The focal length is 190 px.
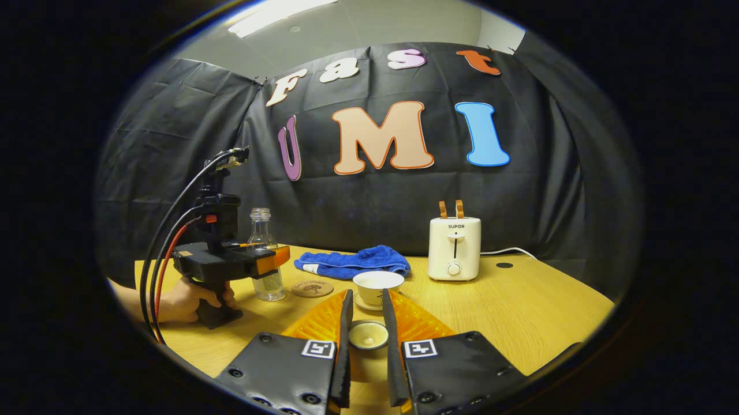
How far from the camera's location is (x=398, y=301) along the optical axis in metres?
0.118

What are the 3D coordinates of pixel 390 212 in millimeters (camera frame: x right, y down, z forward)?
(77, 1, 667)

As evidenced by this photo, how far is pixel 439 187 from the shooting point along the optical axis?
0.595 meters

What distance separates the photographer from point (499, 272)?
0.389 metres

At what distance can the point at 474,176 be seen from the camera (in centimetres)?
54.3

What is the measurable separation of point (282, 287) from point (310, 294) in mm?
62

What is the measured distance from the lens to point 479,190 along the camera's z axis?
542 mm

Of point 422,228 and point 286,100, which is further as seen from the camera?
point 286,100

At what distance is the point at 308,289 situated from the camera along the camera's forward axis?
35.6cm

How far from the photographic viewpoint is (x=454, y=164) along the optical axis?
567mm

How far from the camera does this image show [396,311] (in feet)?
0.338

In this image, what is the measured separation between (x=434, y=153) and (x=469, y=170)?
0.142 metres

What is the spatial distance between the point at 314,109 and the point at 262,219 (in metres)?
0.765

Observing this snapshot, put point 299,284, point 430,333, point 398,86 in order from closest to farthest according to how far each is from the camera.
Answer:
1. point 430,333
2. point 299,284
3. point 398,86

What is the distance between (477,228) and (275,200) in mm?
900

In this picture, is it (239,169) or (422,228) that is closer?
(422,228)

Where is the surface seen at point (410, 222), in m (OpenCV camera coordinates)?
(0.148, 0.039, 0.647)
